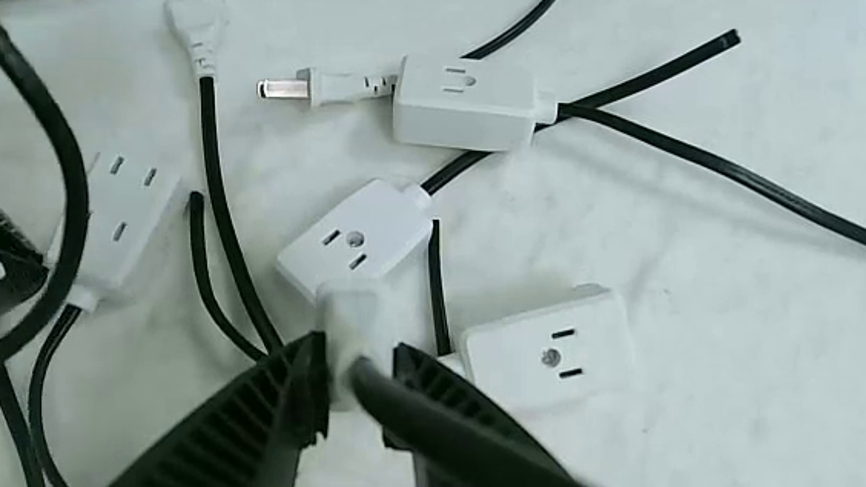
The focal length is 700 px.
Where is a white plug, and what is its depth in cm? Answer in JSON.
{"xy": [370, 232], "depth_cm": 22.3}
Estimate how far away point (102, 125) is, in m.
0.28
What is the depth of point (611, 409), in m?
0.22
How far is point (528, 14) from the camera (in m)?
0.28
